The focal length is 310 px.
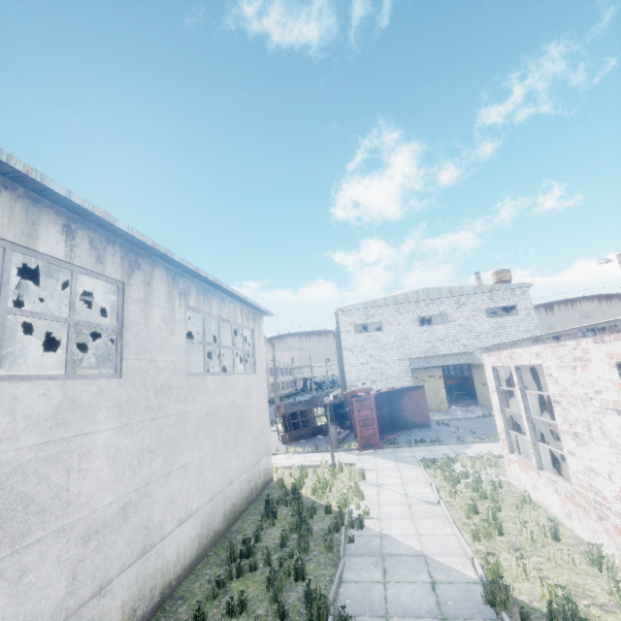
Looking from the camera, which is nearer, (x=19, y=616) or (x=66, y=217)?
(x=19, y=616)

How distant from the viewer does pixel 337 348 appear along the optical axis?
38562 mm

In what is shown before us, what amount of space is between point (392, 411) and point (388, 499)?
1313 centimetres

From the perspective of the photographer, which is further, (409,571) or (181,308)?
(181,308)

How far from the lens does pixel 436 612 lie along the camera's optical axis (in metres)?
5.85

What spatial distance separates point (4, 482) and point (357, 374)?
29009mm

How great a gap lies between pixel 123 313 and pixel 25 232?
2.31 meters

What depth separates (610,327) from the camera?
5.94 meters

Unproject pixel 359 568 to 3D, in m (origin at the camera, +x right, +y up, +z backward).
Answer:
(1.17, -6.15, -7.41)

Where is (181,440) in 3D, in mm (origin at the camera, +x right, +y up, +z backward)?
(-3397, -3422, -8203)

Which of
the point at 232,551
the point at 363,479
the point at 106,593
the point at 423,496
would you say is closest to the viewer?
the point at 106,593

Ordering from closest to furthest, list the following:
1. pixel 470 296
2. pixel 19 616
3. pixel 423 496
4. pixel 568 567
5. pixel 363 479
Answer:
pixel 19 616 < pixel 568 567 < pixel 423 496 < pixel 363 479 < pixel 470 296

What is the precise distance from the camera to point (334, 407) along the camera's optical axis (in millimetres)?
25453

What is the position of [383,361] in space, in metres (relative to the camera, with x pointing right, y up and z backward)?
(7.38, -5.13, -31.30)

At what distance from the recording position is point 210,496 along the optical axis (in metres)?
9.16

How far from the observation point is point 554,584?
570 centimetres

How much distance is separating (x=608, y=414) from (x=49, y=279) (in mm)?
15471

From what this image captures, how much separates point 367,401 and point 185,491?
12519 millimetres

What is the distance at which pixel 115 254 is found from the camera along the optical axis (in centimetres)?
679

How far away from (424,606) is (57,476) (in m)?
7.05

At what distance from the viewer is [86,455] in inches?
216

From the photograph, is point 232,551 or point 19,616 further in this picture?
point 232,551

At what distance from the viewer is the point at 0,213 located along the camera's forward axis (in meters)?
4.64
